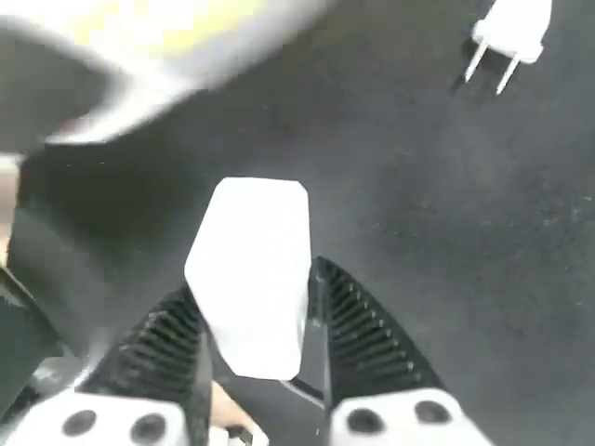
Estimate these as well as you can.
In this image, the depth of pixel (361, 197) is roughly 19.7cm.
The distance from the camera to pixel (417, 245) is 20.8cm.
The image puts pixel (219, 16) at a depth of 16.3cm.
